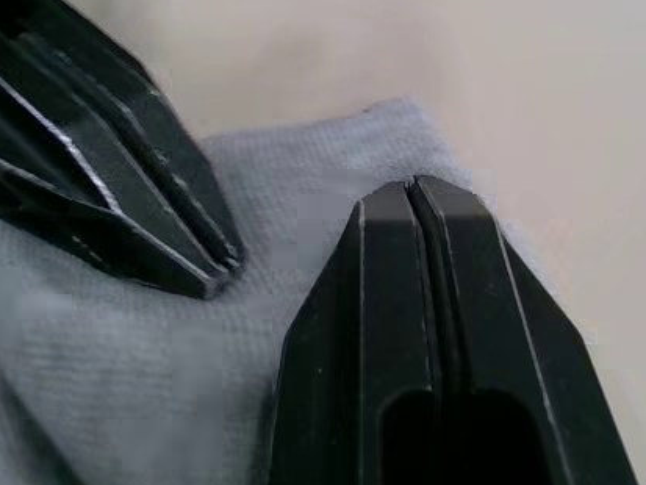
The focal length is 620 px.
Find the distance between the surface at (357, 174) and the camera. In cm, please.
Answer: ~11.1cm
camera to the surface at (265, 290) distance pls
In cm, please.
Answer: ~9.7cm
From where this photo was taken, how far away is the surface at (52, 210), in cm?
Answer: ~9.5cm
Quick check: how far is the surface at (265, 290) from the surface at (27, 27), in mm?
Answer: ~66mm
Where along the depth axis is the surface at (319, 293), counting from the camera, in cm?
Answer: ~6.9cm
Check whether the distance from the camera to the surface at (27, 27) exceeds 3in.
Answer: yes
